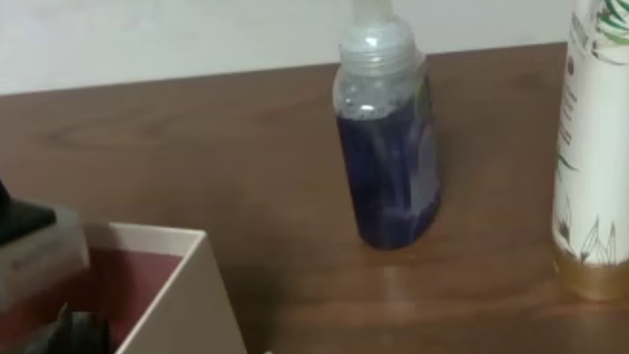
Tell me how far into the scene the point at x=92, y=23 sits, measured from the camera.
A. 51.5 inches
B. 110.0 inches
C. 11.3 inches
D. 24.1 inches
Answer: D
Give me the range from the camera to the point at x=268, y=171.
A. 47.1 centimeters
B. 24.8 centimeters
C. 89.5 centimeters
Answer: A
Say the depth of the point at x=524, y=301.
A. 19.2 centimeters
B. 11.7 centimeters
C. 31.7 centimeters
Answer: C
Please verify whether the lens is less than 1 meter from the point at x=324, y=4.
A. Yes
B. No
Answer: A
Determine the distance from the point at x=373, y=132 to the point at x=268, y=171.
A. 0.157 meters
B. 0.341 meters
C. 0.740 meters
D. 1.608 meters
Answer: A
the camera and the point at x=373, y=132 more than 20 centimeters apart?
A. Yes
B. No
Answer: A
